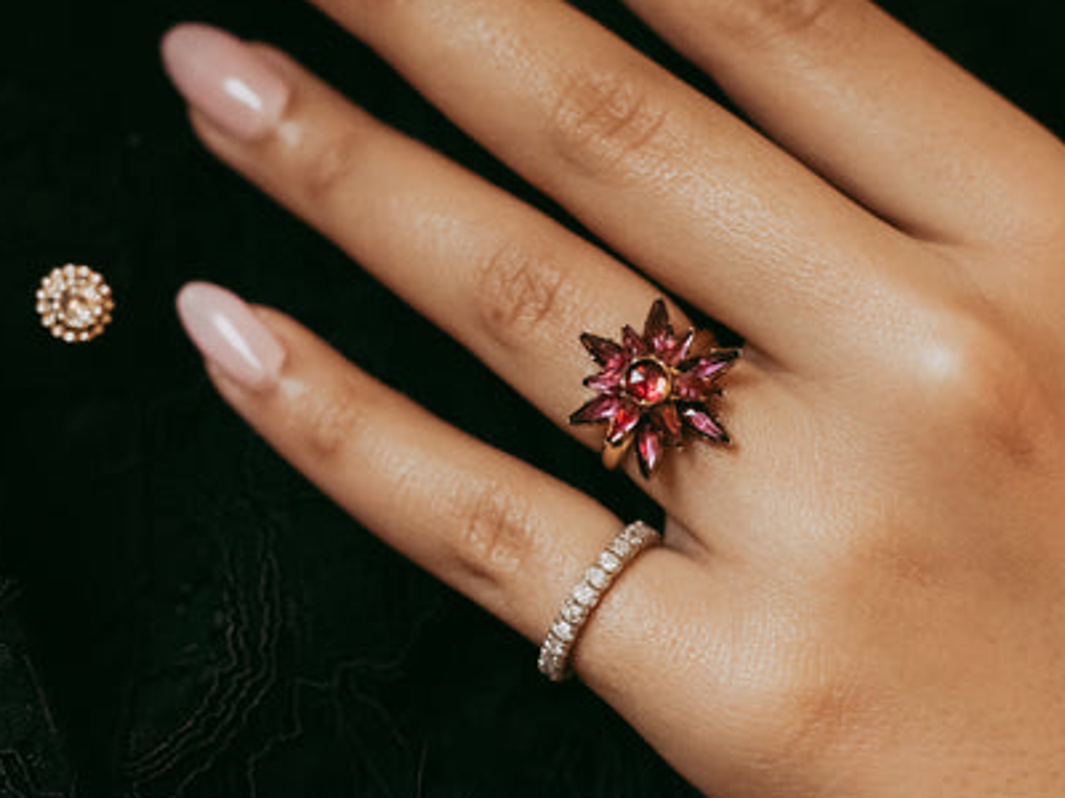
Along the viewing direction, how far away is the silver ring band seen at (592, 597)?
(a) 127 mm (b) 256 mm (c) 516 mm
(b)
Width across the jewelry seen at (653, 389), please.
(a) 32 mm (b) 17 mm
(b)
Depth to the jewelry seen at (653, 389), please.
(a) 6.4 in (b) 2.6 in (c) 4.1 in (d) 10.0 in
(d)
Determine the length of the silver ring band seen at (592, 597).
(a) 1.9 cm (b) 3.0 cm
(a)
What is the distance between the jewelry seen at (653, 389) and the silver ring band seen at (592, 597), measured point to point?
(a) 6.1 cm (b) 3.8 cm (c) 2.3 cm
(c)
